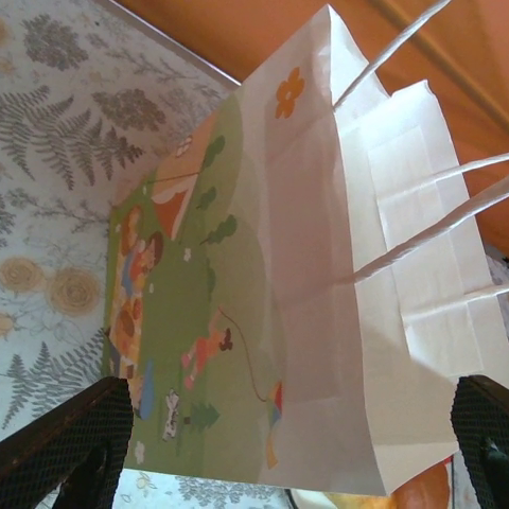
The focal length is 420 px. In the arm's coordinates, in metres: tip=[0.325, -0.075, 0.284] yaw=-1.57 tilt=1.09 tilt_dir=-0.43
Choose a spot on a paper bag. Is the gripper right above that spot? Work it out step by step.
Paper bag: at (296, 214)
Where the gripper would land: (43, 441)
Error right in the picture ≈ 0.028 m
Error up in the picture ≈ 0.077 m
Picture right, in the arm's axes = (cos(yaw), sin(yaw)) = (cos(-1.57), sin(-1.57)) = (0.001, -1.000)
Picture up, in the arm's axes = (-sin(yaw), cos(yaw)) = (1.000, 0.001)
Move = error right × picture right + error up × picture up = 0.028 × (0.001, -1.000) + 0.077 × (1.000, 0.001) = (0.077, -0.028) m
Goal = tip + move = (0.325, -0.075) + (0.077, -0.028) = (0.402, -0.103) m
Length of the move = √(0.077² + (-0.028)²) = 0.082 m
Lined up (within 0.02 m)? 0.082 ≥ 0.02, so no
